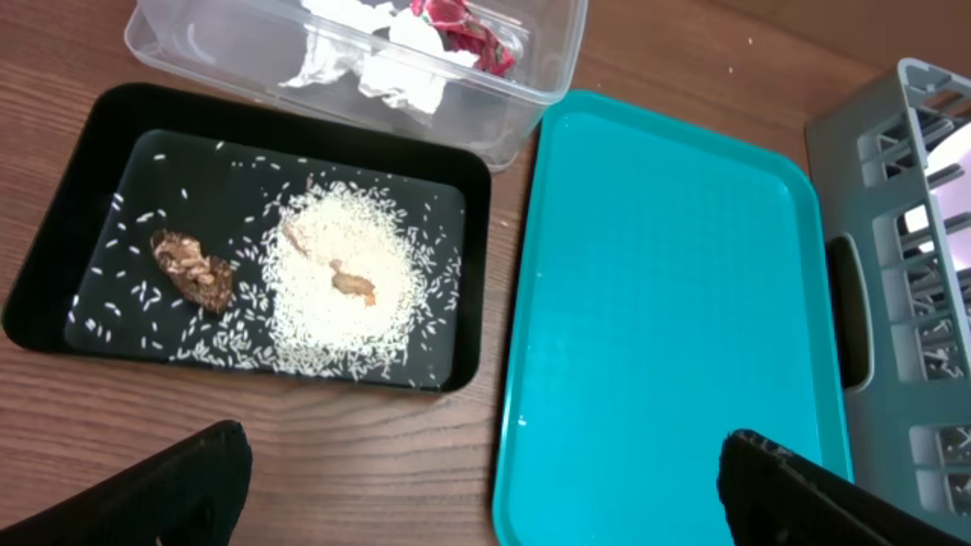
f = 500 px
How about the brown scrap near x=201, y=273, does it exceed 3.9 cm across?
no
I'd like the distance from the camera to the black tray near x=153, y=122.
about 35.0 cm
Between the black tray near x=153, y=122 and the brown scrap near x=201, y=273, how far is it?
about 13.0 cm
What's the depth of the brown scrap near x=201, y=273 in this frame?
about 31.1 cm
